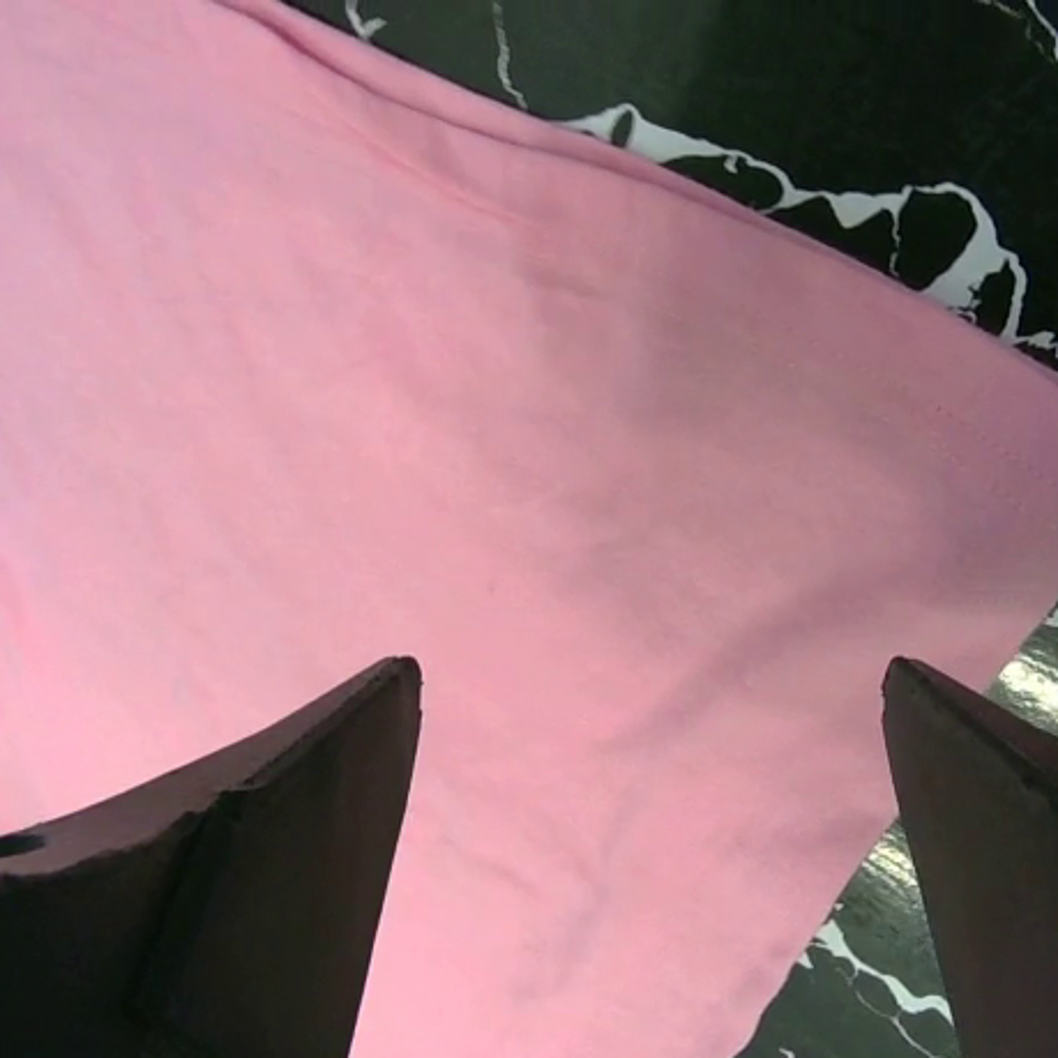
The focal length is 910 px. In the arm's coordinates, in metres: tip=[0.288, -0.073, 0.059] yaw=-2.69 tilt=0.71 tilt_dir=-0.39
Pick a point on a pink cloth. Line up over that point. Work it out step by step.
Pink cloth: pixel (323, 363)
Going straight down, the gripper lands at: (765, 585)
Offset right in the picture ≈ -0.120 m
Offset up in the picture ≈ 0.039 m
Picture right, in the arm's axes = (cos(yaw), sin(yaw)) = (cos(-2.69), sin(-2.69)) = (-0.900, -0.436)
Picture up, in the arm's axes = (-sin(yaw), cos(yaw)) = (0.436, -0.900)
Move = offset right × picture right + offset up × picture up = -0.120 × (-0.900, -0.436) + 0.039 × (0.436, -0.900) = (0.125, 0.017) m
Target = tip + move = (0.288, -0.073) + (0.125, 0.017) = (0.413, -0.056) m
Distance to move = √(0.125² + 0.017²) = 0.126 m
Lined up before the move (within 0.02 m)? 0.126 ≥ 0.02, so no
